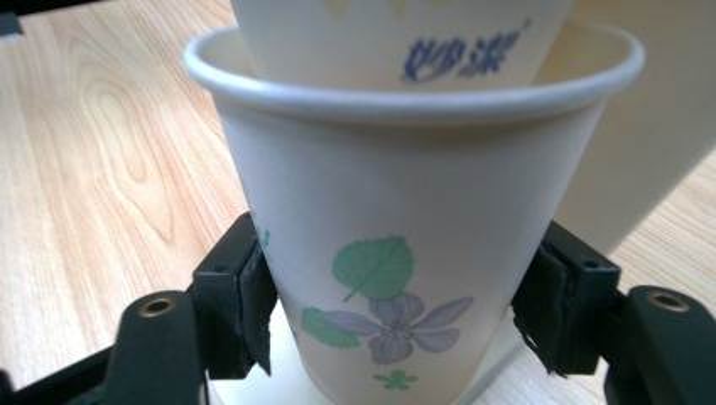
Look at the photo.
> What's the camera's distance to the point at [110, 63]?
11.0 inches
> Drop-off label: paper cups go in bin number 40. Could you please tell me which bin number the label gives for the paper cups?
The label gives bin number 40 for the paper cups.
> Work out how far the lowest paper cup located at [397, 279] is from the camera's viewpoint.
2.2 inches
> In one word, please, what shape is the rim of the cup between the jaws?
Round
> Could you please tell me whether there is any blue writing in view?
Yes, there is blue writing in view.
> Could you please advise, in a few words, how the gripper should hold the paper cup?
Gently, without crushing it.
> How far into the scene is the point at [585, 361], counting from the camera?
2.8 inches
